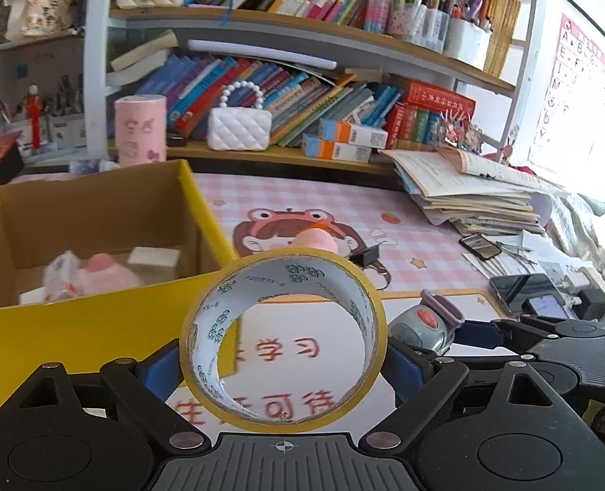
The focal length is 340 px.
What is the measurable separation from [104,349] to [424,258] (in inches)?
17.97

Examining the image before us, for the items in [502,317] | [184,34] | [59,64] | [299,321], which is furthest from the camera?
[59,64]

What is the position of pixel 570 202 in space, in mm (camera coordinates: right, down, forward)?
(1032, -178, 979)

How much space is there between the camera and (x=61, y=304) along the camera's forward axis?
0.155 metres

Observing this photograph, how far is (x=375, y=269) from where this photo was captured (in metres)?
0.454

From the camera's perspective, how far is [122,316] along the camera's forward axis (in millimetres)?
182

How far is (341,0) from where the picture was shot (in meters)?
0.567

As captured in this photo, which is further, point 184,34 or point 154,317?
point 184,34

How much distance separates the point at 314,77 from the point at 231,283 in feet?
2.172

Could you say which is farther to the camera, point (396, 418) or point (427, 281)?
point (427, 281)

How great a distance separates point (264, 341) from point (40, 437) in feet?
0.898

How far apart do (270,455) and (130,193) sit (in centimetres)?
36.1

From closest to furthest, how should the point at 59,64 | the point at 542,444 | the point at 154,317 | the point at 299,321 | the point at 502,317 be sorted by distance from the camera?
1. the point at 542,444
2. the point at 154,317
3. the point at 299,321
4. the point at 502,317
5. the point at 59,64

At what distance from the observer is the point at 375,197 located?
2.215 ft

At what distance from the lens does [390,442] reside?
0.058m

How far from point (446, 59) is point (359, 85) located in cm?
21.1

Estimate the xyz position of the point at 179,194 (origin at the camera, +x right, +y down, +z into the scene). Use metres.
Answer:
(-0.144, -0.061, 0.373)

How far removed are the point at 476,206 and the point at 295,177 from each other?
375 millimetres

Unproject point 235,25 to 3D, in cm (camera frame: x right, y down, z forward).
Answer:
(-13.6, -47.0, 59.3)

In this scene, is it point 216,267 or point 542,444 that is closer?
point 542,444

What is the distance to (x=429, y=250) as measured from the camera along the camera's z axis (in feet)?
1.739

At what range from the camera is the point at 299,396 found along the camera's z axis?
267 millimetres

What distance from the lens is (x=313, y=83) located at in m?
0.674
